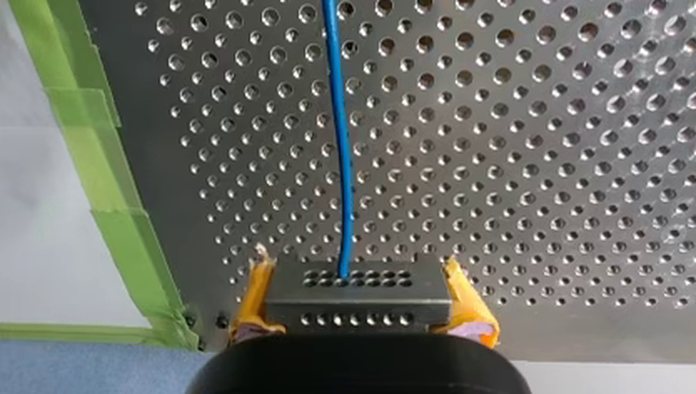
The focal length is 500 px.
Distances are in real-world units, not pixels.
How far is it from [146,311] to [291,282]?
35.4cm

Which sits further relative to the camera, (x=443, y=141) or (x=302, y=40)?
(x=443, y=141)

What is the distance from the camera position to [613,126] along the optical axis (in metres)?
0.280

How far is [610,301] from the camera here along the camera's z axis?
1.159 feet

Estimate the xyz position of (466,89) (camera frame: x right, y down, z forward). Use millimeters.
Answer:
(65, -59, 278)

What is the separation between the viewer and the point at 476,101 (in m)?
0.281

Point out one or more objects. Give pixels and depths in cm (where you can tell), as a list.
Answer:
- blue cable [341, 146]
- perforated table [536, 162]: 29.8 cm
- dark connector [361, 301]: 11.0 cm

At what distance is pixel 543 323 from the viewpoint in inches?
14.71

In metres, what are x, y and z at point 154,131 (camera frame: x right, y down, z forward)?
(-0.122, -0.041, 0.318)

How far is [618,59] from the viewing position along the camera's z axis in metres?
0.259

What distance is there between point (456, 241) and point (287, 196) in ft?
0.386

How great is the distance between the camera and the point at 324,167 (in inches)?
12.54

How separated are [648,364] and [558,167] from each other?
209 mm

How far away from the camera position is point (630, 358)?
383 mm

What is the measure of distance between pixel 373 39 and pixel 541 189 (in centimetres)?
13.7

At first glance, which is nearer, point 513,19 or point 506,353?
point 513,19

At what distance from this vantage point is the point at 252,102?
29.8cm

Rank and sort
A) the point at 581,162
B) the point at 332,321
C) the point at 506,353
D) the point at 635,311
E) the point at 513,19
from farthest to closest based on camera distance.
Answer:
the point at 506,353
the point at 635,311
the point at 581,162
the point at 513,19
the point at 332,321
